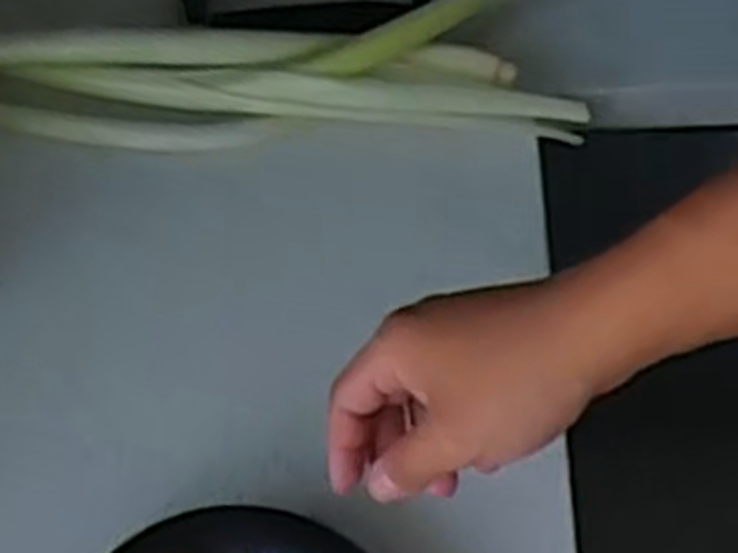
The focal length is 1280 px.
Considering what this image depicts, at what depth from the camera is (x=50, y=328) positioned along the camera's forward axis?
671 millimetres

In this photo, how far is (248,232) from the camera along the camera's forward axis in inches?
27.04

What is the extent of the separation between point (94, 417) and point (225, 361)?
0.071m

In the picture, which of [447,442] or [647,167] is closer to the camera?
[447,442]

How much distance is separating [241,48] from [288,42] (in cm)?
2.7

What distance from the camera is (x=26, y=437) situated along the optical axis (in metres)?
0.648

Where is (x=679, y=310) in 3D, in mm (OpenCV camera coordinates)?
(110, 12, 451)

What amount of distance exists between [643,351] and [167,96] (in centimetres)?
36.0

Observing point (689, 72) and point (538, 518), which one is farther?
point (689, 72)

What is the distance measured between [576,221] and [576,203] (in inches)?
0.51

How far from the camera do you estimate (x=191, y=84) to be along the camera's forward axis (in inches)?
28.16

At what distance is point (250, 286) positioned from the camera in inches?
26.57

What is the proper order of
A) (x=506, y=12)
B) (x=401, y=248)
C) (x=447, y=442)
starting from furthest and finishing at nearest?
(x=506, y=12), (x=401, y=248), (x=447, y=442)

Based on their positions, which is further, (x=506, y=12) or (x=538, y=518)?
(x=506, y=12)

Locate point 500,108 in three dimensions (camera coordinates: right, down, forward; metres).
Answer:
(0.073, -0.093, 0.696)

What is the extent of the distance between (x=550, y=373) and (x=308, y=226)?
0.248m

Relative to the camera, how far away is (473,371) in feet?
1.536

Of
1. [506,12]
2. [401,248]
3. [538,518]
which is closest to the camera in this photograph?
[538,518]

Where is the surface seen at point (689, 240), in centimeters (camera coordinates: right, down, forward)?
(11.1, -1.2, 44.1)

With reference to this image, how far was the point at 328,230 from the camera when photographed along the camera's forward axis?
68.1cm

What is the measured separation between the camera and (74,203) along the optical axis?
706 millimetres

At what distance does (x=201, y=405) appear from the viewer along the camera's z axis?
65.4 centimetres

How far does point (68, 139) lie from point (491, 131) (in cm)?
24.0
